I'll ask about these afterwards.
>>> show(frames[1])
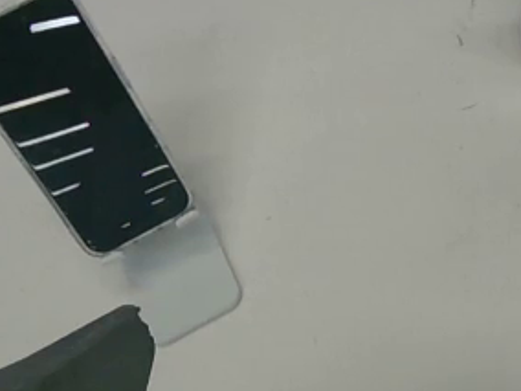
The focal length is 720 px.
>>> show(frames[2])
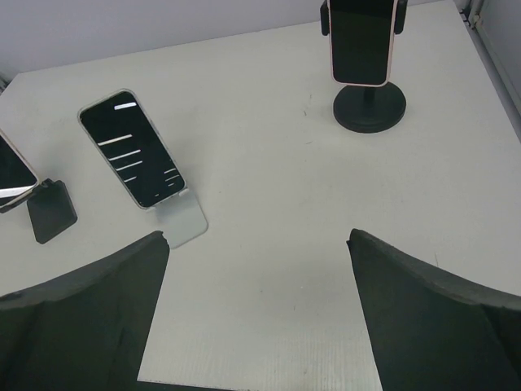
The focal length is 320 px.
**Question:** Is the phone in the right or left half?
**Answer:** left

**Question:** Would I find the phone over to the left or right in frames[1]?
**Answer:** left

